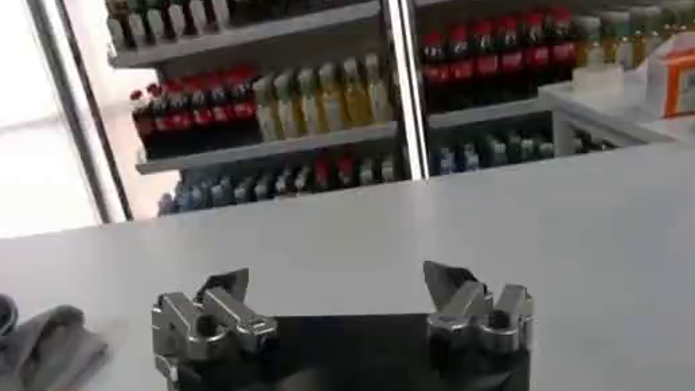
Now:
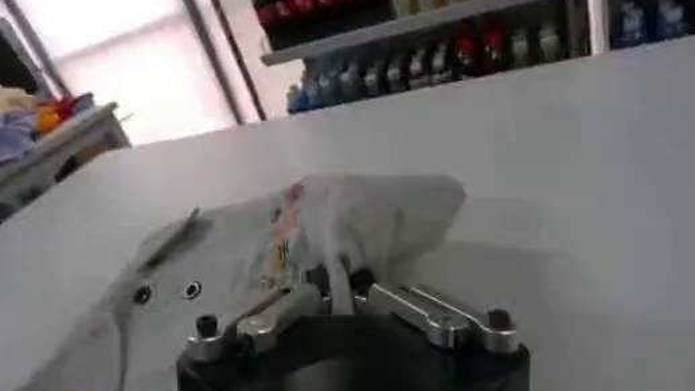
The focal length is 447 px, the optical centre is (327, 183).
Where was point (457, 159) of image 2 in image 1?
[273, 255]
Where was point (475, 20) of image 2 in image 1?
[331, 150]
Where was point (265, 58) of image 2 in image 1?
[140, 167]
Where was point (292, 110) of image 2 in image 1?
[163, 214]
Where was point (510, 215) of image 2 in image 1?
[297, 294]
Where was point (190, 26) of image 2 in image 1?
[66, 127]
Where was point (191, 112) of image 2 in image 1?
[55, 212]
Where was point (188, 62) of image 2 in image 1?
[58, 163]
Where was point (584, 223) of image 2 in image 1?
[342, 297]
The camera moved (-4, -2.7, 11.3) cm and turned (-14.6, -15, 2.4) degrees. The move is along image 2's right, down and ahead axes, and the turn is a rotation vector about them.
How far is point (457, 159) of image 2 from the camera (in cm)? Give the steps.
In image 1: (273, 255)
Lens distortion: small
Without the rotation = (273, 255) rotated by (14.6, 15, -2.4) degrees = (392, 139)
Parallax in x = 392 - 457 = -65 px
Pixels from centre = 392 - 327 = 65 px
Depth = (focal length * move right - pixels from centre * move ahead) / parallax = (447 * (-4) - 65 * 11.3) / (-65) = (-1788 - 734.5) / (-65) = -2522.5 / (-65) = 38.8 cm
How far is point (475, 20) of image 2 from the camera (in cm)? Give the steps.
In image 1: (331, 150)
Lens distortion: small
Without the rotation = (331, 150) rotated by (14.6, 15, -2.4) degrees = (451, 24)
Parallax in x = 451 - 475 = -24 px
Pixels from centre = 451 - 327 = 124 px
Depth = (focal length * move right - pixels from centre * move ahead) / parallax = (447 * (-4) - 124 * 11.3) / (-24) = (-1788 - 1401.2) / (-24) = -3189.2 / (-24) = 132.9 cm
